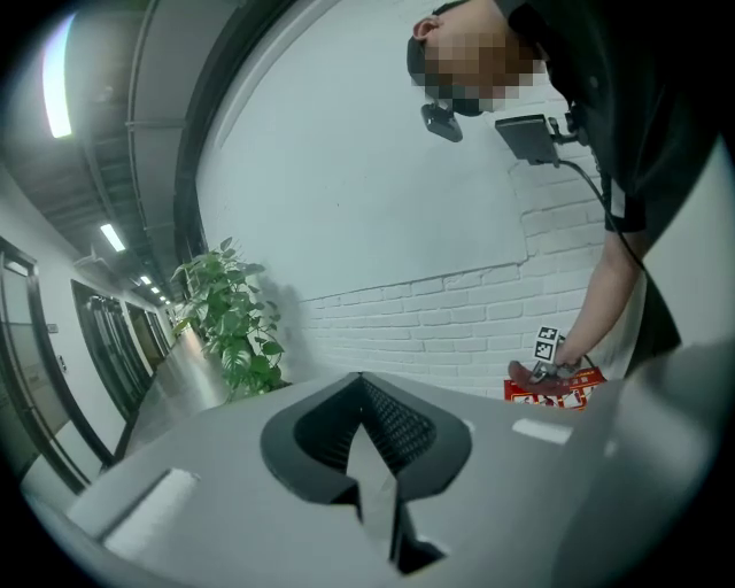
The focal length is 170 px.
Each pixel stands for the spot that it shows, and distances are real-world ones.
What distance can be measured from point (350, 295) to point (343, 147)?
611 mm

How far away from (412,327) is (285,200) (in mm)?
873

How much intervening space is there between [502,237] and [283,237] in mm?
988

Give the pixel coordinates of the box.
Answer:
(564, 393)

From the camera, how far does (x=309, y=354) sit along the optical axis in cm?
117.7

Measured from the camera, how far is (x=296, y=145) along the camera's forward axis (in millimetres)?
636

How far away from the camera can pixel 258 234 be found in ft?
3.33

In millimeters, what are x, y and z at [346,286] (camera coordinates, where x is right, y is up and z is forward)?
(-89, 32, 773)

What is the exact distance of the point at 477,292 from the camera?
0.50m

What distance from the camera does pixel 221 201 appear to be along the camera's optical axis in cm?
123.1

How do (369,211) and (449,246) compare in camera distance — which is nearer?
(449,246)

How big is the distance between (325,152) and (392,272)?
56.7 cm

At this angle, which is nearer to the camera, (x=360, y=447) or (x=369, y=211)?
(x=369, y=211)

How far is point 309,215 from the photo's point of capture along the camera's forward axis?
0.74 metres

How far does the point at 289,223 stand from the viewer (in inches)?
32.38

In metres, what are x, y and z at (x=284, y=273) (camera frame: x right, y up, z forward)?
(-0.497, 0.120, 0.994)

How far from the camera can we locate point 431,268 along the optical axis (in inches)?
21.78

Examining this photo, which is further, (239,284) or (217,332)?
(239,284)
